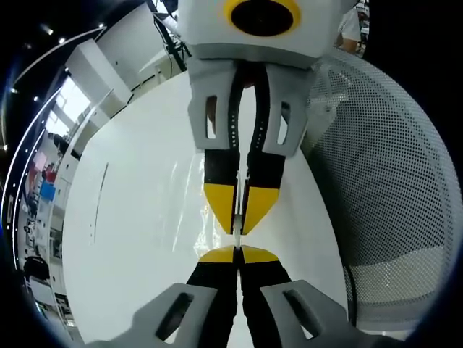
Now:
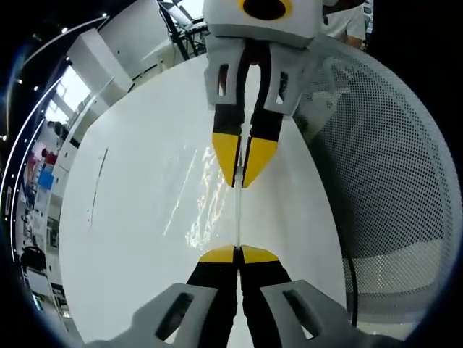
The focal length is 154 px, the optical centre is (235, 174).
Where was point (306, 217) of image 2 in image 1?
[305, 229]
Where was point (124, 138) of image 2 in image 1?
[124, 153]
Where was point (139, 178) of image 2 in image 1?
[140, 193]
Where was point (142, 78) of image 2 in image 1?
[140, 89]
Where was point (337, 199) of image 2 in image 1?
[337, 207]
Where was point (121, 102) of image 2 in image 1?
[121, 115]
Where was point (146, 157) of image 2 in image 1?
[146, 172]
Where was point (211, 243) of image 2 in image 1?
hidden
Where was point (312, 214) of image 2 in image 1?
[311, 226]
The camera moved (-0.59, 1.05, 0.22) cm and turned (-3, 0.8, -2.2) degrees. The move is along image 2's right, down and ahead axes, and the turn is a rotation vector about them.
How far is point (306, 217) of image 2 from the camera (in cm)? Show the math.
Same point in image 1: (305, 229)
Lens distortion: too large to triangulate
Estimated depth ~ 19.0 cm
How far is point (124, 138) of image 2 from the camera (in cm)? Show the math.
Same point in image 1: (124, 153)
Lens distortion: too large to triangulate
Estimated depth ~ 40.6 cm
